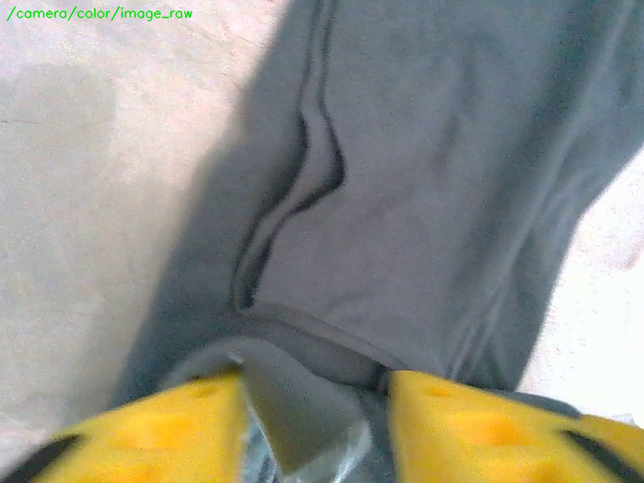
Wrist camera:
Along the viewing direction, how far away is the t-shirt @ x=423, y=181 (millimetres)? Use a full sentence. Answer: By my estimate, the t-shirt @ x=423, y=181 is 186 millimeters from the camera.
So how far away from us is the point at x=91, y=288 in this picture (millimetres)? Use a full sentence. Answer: The camera depth at the point at x=91, y=288 is 122 millimeters.
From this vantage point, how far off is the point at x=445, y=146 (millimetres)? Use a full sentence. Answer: The point at x=445, y=146 appears at a camera distance of 187 millimeters.
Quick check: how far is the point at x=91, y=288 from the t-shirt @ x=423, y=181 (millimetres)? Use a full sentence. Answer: The 3D distance between the point at x=91, y=288 and the t-shirt @ x=423, y=181 comes to 143 millimeters.
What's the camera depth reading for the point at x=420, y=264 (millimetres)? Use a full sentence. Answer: Measured from the camera, the point at x=420, y=264 is 200 millimeters away.
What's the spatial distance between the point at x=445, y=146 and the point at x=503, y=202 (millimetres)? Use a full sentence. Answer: As the crow flies, the point at x=445, y=146 to the point at x=503, y=202 is 63 millimeters.
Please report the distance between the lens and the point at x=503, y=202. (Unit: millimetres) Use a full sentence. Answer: From where the picture was taken, the point at x=503, y=202 is about 224 millimeters away.
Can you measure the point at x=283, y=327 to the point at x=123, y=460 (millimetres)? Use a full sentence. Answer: The 3D distance between the point at x=283, y=327 and the point at x=123, y=460 comes to 108 millimeters.
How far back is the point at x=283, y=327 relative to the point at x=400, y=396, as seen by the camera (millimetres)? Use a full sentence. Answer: Subtracting the depth of the point at x=400, y=396 from that of the point at x=283, y=327 gives 80 millimeters.
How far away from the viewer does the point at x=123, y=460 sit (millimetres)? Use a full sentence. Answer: The estimated depth of the point at x=123, y=460 from the camera is 59 millimeters.
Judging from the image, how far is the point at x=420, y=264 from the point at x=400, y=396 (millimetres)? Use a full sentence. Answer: The actual distance between the point at x=420, y=264 and the point at x=400, y=396 is close to 122 millimeters.
